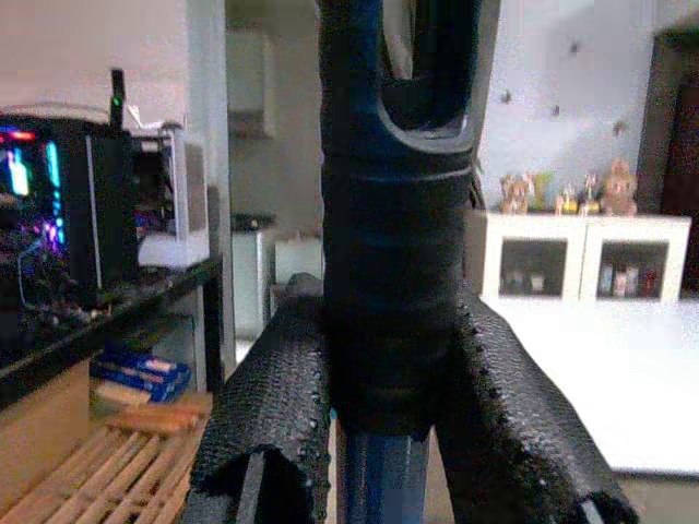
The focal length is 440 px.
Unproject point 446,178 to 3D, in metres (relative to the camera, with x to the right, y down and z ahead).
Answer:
(0.014, -0.011, 0.062)

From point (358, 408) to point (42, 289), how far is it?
1.037 metres

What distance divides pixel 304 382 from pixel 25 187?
1231mm

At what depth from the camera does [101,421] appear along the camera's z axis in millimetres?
924

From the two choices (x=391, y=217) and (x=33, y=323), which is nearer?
(x=391, y=217)

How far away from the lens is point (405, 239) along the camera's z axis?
64mm

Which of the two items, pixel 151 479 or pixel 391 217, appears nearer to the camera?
pixel 391 217

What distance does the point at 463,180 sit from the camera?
0.064 metres

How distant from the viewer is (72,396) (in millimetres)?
896

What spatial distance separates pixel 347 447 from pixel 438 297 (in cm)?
3.8

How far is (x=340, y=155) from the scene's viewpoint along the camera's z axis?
63 millimetres

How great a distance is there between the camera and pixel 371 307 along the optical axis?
69 mm

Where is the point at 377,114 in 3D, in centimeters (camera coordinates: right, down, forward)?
(0.4, -1.9, 5.9)

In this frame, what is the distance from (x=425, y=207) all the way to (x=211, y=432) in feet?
0.138

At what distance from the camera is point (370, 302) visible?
6.9 centimetres

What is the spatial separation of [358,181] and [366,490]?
62 millimetres

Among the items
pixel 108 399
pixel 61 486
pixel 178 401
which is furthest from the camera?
pixel 178 401

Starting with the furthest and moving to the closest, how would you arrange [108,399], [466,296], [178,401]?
[178,401] > [108,399] > [466,296]

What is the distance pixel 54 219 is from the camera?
1.031 metres

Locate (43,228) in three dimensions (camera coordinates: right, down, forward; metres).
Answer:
(-0.701, -0.059, 1.008)

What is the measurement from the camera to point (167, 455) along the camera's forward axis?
849mm

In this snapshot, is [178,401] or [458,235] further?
[178,401]

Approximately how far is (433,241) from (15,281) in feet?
3.596
